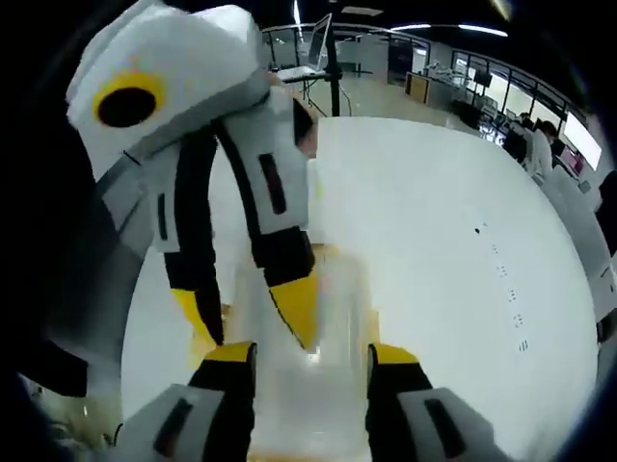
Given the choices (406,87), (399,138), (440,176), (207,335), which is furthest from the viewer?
(406,87)

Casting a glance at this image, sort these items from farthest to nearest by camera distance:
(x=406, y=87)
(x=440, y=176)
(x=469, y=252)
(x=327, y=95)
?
(x=406, y=87) → (x=327, y=95) → (x=440, y=176) → (x=469, y=252)

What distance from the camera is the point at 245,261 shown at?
25.9 cm

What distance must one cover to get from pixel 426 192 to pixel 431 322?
0.238 m

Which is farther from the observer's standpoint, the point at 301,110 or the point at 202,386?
the point at 301,110

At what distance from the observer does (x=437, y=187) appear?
0.327 meters

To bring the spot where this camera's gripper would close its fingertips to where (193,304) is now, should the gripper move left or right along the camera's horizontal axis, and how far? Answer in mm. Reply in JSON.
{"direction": "left", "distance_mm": 80}

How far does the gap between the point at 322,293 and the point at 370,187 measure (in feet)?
0.681

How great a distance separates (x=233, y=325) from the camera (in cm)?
20.9

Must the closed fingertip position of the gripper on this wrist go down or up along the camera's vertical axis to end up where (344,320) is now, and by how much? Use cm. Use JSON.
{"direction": "down", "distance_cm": 2.5}

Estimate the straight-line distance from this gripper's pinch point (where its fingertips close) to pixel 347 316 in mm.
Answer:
89

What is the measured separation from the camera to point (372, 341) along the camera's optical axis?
0.624 ft

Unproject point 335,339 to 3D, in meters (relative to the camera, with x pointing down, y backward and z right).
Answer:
(0.097, -0.195, 0.027)

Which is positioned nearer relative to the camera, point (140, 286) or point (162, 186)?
point (162, 186)

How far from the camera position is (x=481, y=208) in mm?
292

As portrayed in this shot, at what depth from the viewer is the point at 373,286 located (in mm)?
227

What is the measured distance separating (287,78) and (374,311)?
2.393 ft

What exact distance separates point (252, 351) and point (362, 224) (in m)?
0.232

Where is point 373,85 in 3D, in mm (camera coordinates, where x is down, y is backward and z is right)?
(-4340, -3961, 1718)

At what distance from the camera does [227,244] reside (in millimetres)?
277

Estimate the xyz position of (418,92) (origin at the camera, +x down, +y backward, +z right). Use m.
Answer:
(-3.363, -2.985, 2.388)

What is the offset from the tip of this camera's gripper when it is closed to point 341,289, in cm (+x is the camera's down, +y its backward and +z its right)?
(-0.6, -10.0, 2.6)

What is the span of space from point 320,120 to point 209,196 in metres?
0.409

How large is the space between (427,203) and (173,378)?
459 millimetres

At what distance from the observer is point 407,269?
0.768ft

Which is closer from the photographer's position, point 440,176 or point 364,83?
point 440,176

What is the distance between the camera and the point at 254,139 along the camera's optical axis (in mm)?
75
